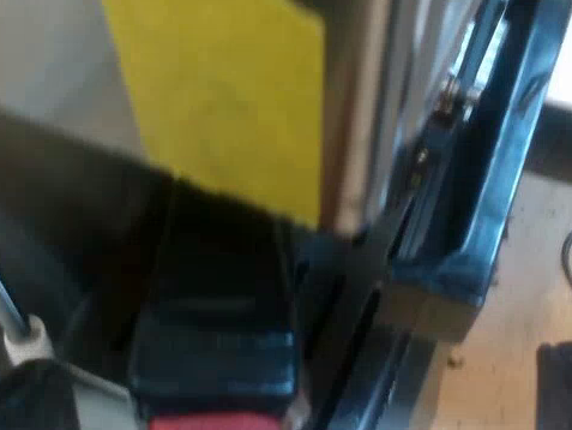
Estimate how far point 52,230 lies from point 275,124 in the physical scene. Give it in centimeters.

17.6

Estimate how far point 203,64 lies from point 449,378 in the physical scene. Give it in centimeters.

26.9

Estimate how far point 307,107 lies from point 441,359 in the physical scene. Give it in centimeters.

22.2

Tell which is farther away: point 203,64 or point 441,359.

point 441,359

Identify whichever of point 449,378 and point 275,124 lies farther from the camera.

point 449,378

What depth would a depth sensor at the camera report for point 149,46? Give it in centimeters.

8.1

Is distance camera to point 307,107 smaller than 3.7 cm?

nope

